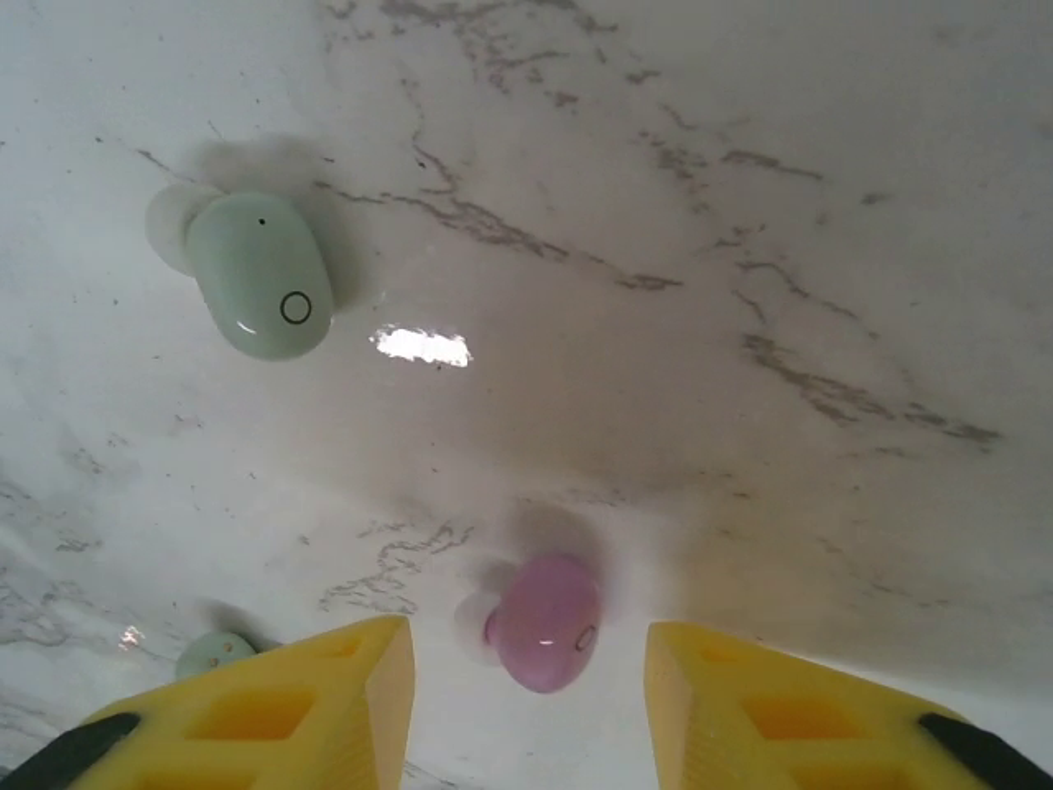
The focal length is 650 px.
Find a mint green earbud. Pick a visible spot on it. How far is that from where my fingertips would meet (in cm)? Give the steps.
Where the fingertips would meet: pixel (536, 639), depth ≈ 9.4 cm
Mint green earbud: pixel (247, 246), depth ≈ 7.6 cm
Forward = object depth − fingertip depth = 7.6 − 9.4 = -1.8 cm
Right of the fingertips ≈ -3.4 cm
Down from the fingertips ≈ -5.3 cm
Distance = √(forward² + right² + down²) = √((-1.8)² + (-3.4)² + (-5.3)²) = 6.5 cm
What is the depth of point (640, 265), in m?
0.074
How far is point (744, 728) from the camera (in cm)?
6.2
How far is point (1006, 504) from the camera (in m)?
0.074
